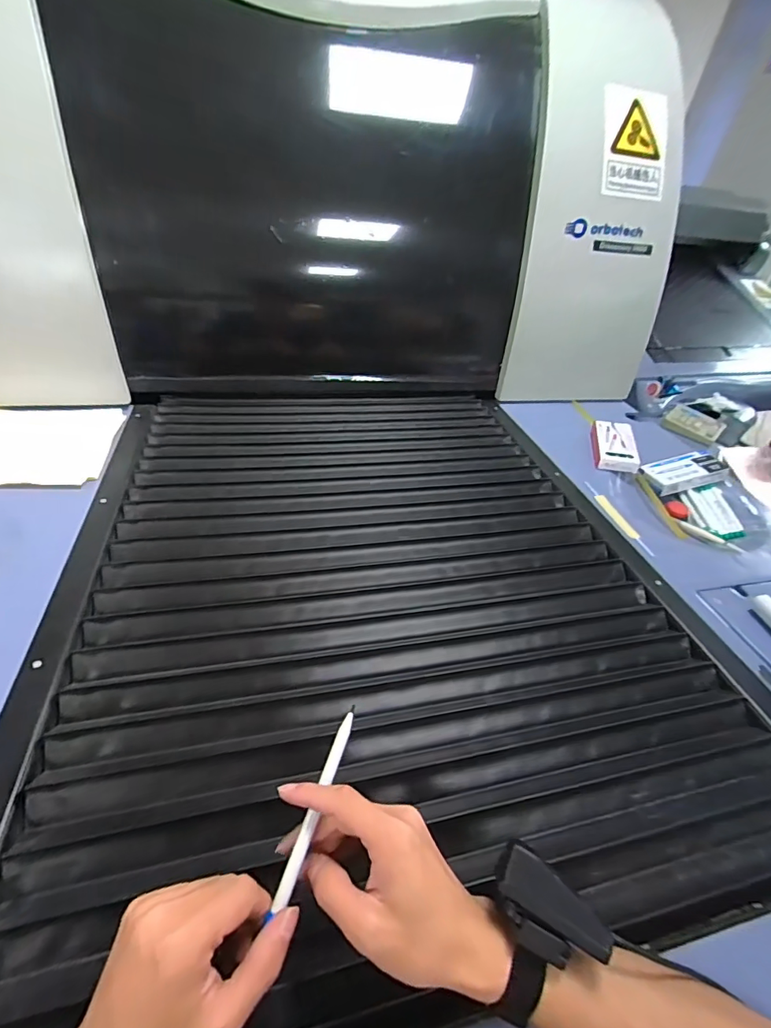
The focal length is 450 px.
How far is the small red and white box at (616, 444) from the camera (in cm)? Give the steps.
Opposite edges: (616, 422), (616, 472)
True size parallel to the image plane ≈ 10.2 cm
Size in pixels = 472 - 422 = 50 px
Distance from the camera = focal length × true size / size in pixels = 450 × 10.2 / 50 = 91.8 cm
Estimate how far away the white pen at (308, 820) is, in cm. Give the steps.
Opposite edges: (353, 710), (271, 920)
True size parallel to the image plane ≈ 15.9 cm
Size in pixels = √((353 - 271)² + (920 - 710)²) = 225 px
Distance from the camera = focal length × true size / size in pixels = 450 × 15.9 / 225 = 31.8 cm
